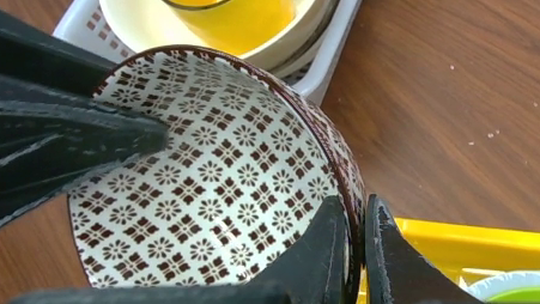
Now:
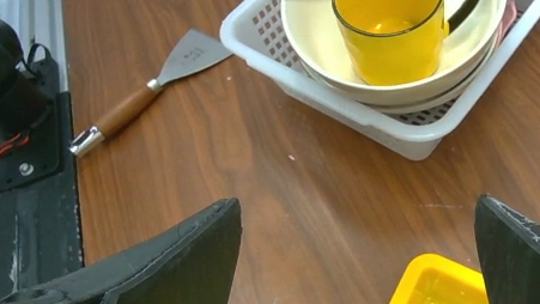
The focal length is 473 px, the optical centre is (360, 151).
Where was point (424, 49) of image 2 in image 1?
[269, 7]
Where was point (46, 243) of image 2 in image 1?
out of view
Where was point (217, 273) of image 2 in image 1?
on the gripper
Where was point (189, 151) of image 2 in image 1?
hidden
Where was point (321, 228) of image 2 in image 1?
hidden
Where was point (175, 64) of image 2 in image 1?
hidden
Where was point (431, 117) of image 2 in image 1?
[301, 75]
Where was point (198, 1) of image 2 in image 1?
[32, 20]
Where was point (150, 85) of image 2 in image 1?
hidden
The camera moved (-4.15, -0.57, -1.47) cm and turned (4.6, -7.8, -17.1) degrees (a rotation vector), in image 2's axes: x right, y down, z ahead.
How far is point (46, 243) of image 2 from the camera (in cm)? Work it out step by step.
Same point in image 1: out of view, so can't triangulate
Depth ≈ 47.2 cm
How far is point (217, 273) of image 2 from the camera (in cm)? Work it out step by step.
Same point in image 1: it moves with the camera, so can't triangulate
Depth ≈ 12.3 cm
